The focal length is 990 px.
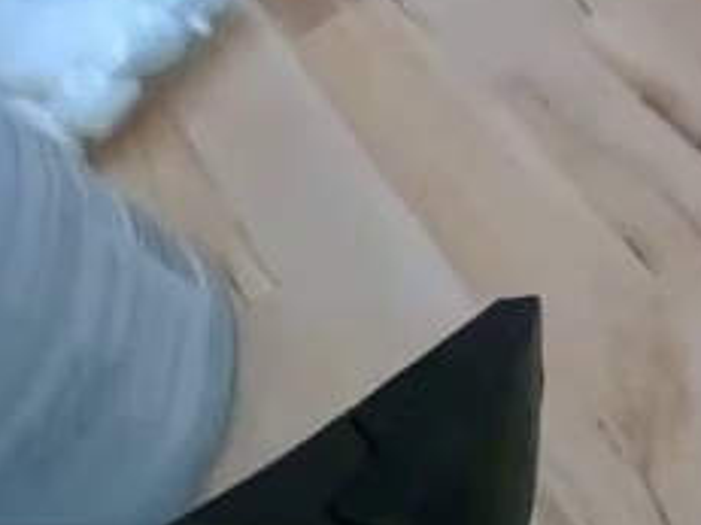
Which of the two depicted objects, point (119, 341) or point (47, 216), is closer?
point (47, 216)

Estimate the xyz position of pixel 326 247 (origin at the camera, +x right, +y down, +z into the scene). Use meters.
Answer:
(-0.006, -0.005, 0.312)

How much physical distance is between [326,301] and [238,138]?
71 mm

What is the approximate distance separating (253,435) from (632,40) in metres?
0.16

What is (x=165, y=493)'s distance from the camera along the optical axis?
28.5 centimetres

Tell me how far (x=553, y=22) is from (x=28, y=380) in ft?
0.61

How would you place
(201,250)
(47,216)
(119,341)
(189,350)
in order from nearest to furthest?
(47,216) < (119,341) < (189,350) < (201,250)

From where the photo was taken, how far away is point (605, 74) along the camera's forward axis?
301 millimetres

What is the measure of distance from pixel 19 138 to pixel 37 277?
3.1 centimetres

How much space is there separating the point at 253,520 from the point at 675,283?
22.3cm

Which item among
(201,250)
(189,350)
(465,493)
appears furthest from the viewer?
(201,250)

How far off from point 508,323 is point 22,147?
0.536ft

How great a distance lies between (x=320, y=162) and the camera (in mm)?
326

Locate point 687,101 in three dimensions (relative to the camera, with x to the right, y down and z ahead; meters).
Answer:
(0.102, -0.049, 0.287)

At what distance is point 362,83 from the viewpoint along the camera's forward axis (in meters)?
0.33

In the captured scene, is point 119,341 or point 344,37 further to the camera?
point 344,37

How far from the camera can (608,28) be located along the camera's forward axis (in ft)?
1.01

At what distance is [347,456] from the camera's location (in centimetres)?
7.2

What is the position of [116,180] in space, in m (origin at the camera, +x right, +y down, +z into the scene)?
(-0.073, -0.028, 0.351)

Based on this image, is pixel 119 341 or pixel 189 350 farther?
pixel 189 350

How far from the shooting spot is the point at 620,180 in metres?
0.28

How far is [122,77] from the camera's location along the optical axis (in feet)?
1.15

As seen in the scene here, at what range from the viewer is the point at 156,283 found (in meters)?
0.27
